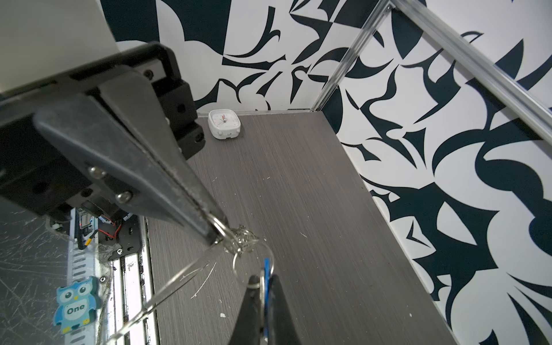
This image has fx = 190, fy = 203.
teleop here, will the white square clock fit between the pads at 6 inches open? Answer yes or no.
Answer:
yes
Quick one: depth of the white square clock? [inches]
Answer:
23.2 inches
